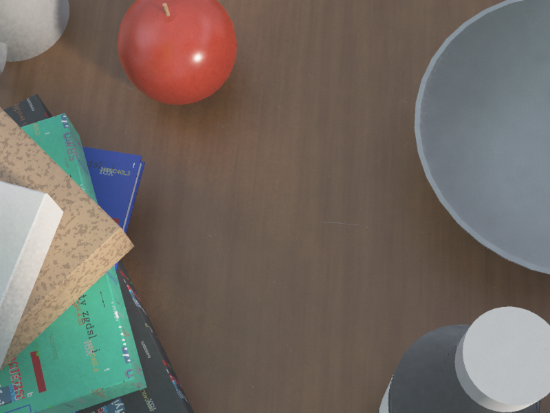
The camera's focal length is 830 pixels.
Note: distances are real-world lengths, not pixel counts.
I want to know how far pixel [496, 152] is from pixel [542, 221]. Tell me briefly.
Looks like 2.1 inches.
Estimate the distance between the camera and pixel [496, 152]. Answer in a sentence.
The camera is 20.5 inches from pixel [496, 152].
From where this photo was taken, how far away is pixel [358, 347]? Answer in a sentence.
It's 19.2 inches away.
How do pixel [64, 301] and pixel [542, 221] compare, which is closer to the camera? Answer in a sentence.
Pixel [64, 301] is closest.
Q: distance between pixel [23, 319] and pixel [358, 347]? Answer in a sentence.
They're about 7.6 inches apart.
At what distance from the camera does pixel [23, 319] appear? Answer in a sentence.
That's 15.8 inches.
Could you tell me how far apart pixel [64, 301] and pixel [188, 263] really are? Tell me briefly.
Just about 4.2 inches.
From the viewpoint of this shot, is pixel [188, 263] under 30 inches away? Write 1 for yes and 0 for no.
1
